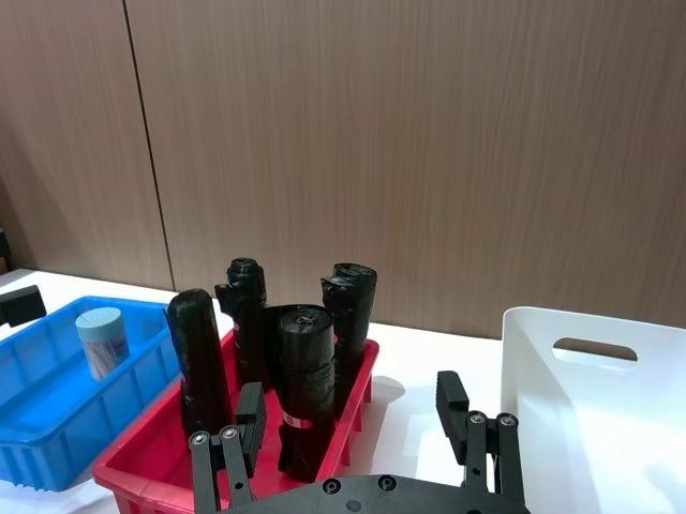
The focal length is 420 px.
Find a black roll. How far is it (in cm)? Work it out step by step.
Position in the image: (206, 407)
Endpoints: (179, 364), (220, 358)
Size in pixels = √((220 - 179)² + (364 - 358)²) = 41 px
Actual size ≈ 3.6 cm
Distance = focal length × actual size / size in pixels = 420 × 3.6 / 41 = 36.9 cm
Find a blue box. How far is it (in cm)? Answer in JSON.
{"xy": [62, 417], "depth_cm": 36.6}
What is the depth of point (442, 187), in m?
0.56
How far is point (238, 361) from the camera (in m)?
0.48
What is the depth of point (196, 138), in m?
0.64
